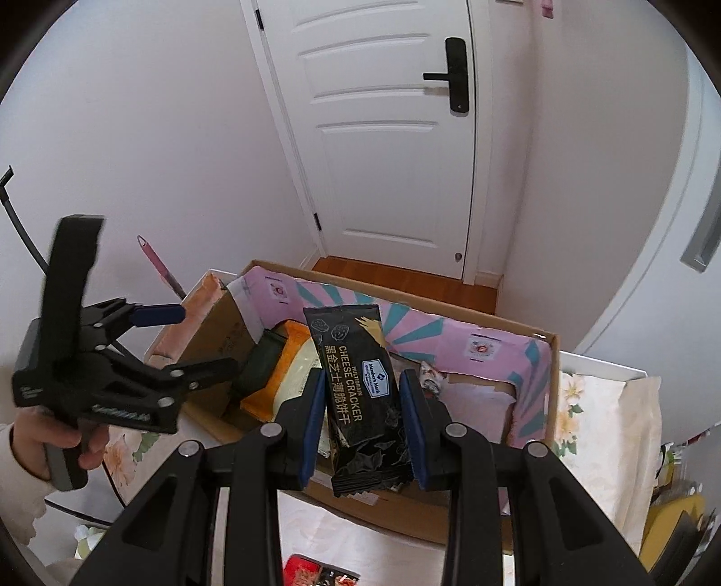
the black cheese cracker packet at (358, 387) observed depth (inches)	4.5
lens-to-white door at (387, 135) distance (inches)	34.4
the box at (405, 510) depth from viewpoint (inches)	6.0
distance from camera to the spot at pixel (467, 372) (inches)	10.0
dist the spot at pixel (353, 350) to the black cheese cracker packet at (358, 387) (inches)	0.7
the spot at pixel (353, 350) camera depth (inches)	4.9
front-most of the spot at pixel (299, 125), the spot at pixel (413, 526)	spot at pixel (413, 526)
the spot at pixel (385, 301) distance from lens (inches)	9.3
